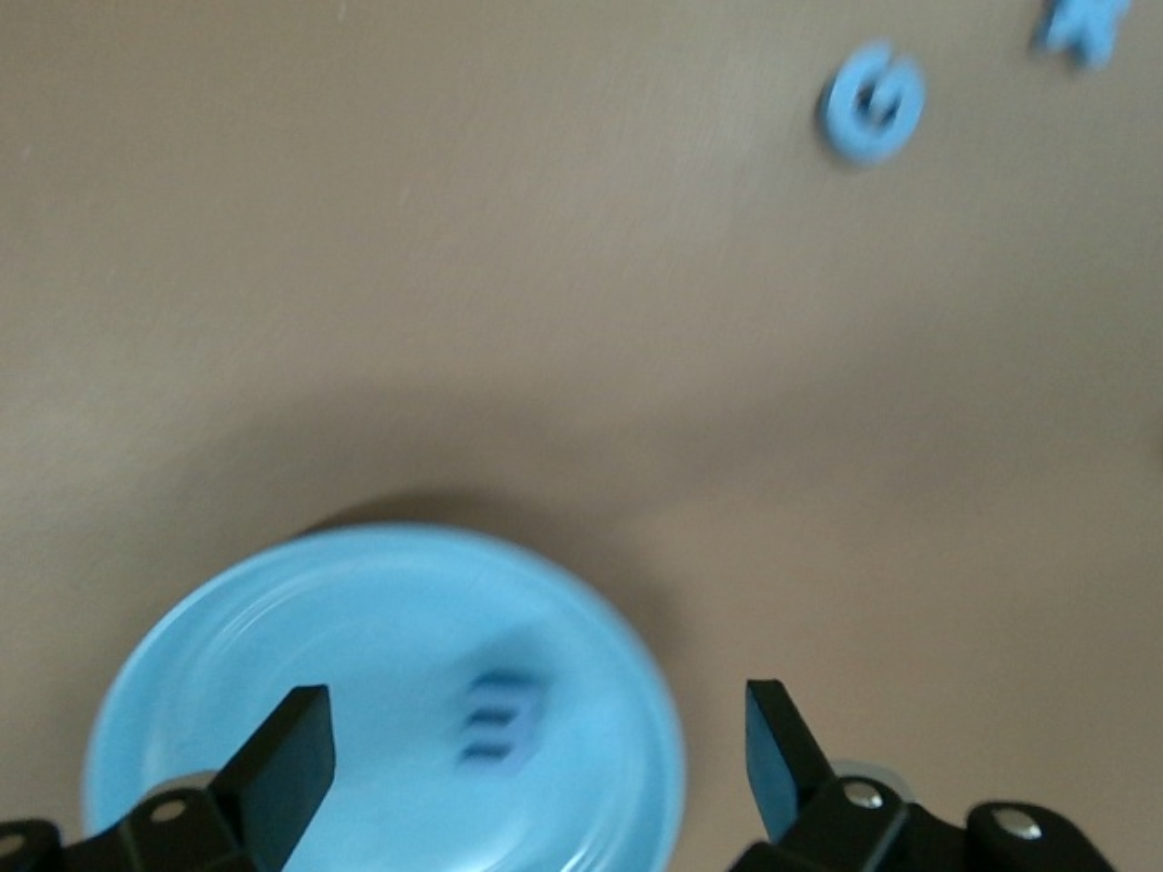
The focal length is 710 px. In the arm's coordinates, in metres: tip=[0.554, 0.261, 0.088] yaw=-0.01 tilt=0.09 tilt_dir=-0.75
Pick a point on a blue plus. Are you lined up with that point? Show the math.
Blue plus: pixel (1093, 31)
Spot straight below the gripper: (536, 579)
Gap right in the picture ≈ 0.192 m
Gap up in the picture ≈ 0.178 m
Picture right, in the arm's axes = (cos(yaw), sin(yaw)) = (cos(-0.01), sin(-0.01)) = (1.000, -0.010)
Picture up, in the arm's axes = (-sin(yaw), cos(yaw)) = (0.010, 1.000)
Move = gap right × picture right + gap up × picture up = 0.192 × (1.000, -0.010) + 0.178 × (0.010, 1.000) = (0.194, 0.176) m
New position = tip + move = (0.554, 0.261) + (0.194, 0.176) = (0.748, 0.437) m
Length of the move = √(0.194² + 0.176²) = 0.262 m
Lined up (within 0.02 m)? 0.262 ≥ 0.02, so no
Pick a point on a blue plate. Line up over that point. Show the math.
Blue plate: pixel (433, 627)
Spot straight below the gripper: (536, 579)
Gap right in the picture ≈ -0.037 m
Gap up in the picture ≈ -0.021 m
Picture right, in the arm's axes = (cos(yaw), sin(yaw)) = (cos(-0.01), sin(-0.01)) = (1.000, -0.010)
Picture up, in the arm's axes = (-sin(yaw), cos(yaw)) = (0.010, 1.000)
Move = gap right × picture right + gap up × picture up = -0.037 × (1.000, -0.010) + (-0.021) × (0.010, 1.000) = (-0.037, -0.021) m
New position = tip + move = (0.554, 0.261) + (-0.037, -0.021) = (0.517, 0.240) m
Length of the move = √((-0.037)² + (-0.021)²) = 0.043 m
Lined up already (within 0.02 m)? 0.043 ≥ 0.02, so no
